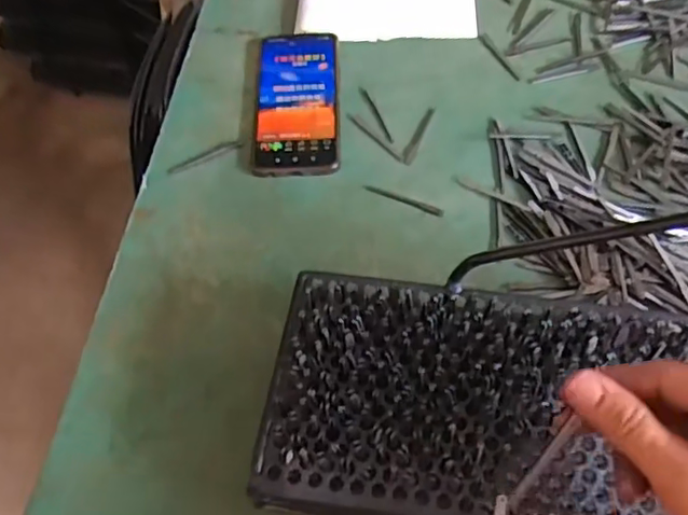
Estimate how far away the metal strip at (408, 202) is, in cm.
52.1
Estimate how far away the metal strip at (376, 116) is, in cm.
56.1
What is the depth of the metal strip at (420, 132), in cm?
55.0
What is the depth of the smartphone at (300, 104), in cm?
56.4
